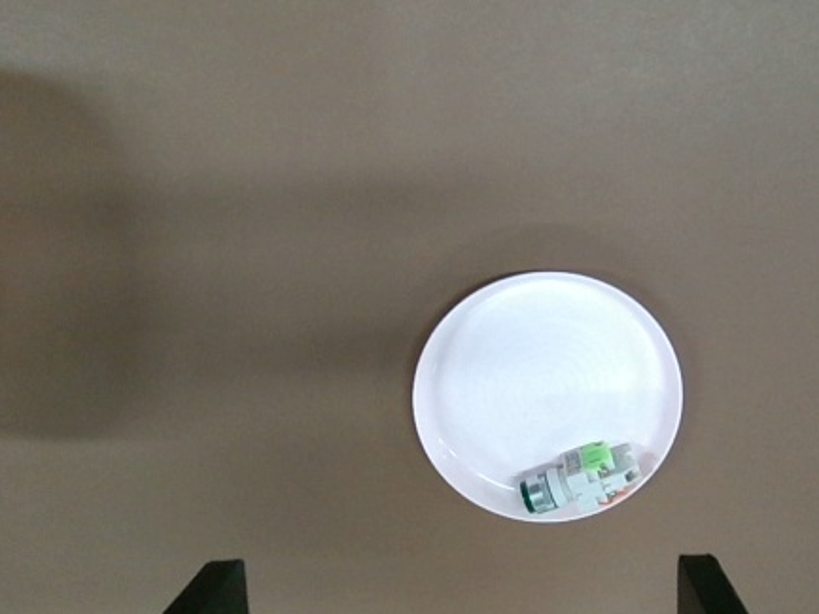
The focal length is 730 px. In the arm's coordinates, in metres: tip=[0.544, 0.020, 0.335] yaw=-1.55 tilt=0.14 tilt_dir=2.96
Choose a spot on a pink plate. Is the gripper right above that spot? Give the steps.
Pink plate: at (534, 359)
Where the gripper would land: (504, 265)
Gap right in the image ~ 0.021 m
Gap up in the image ~ -0.066 m
Image right, in the arm's axes = (cos(yaw), sin(yaw)) = (cos(-1.55), sin(-1.55)) = (0.021, -1.000)
Image up, in the arm's axes = (-sin(yaw), cos(yaw)) = (1.000, 0.021)
Move = gap right * image right + gap up * image up = 0.021 * (0.021, -1.000) + (-0.066) * (1.000, 0.021) = (-0.066, -0.022) m
Goal = tip + move = (0.544, 0.020) + (-0.066, -0.022) = (0.478, -0.002) m
Distance to move = sqrt((-0.066)**2 + (-0.022)**2) = 0.070 m
Lined up (within 0.02 m)? 0.070 >= 0.02, so no
